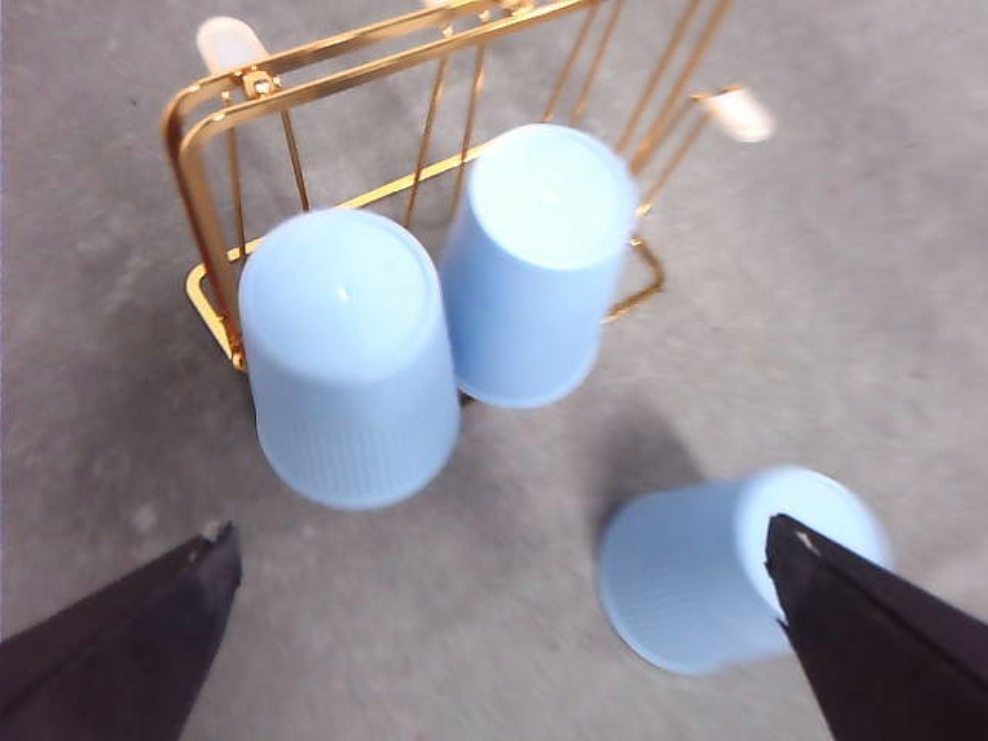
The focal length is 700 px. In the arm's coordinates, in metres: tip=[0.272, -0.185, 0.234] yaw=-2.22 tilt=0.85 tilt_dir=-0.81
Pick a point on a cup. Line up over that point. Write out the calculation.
Cup: at (341, 301)
Going straight down, the gripper lands at: (423, 655)
Gap right in the picture ≈ -0.039 m
Gap up in the picture ≈ 0.081 m
Picture right, in the arm's axes = (cos(yaw), sin(yaw)) = (cos(-2.22), sin(-2.22)) = (-0.605, -0.797)
Picture up, in the arm's axes = (-sin(yaw), cos(yaw)) = (0.797, -0.605)
Move = gap right × picture right + gap up × picture up = -0.039 × (-0.605, -0.797) + 0.081 × (0.797, -0.605) = (0.088, -0.018) m
New position = tip + move = (0.272, -0.185) + (0.088, -0.018) = (0.360, -0.203) m
Distance to move = √(0.088² + (-0.018)²) = 0.090 m
Already lined up (within 0.02 m)? 0.090 ≥ 0.02, so no
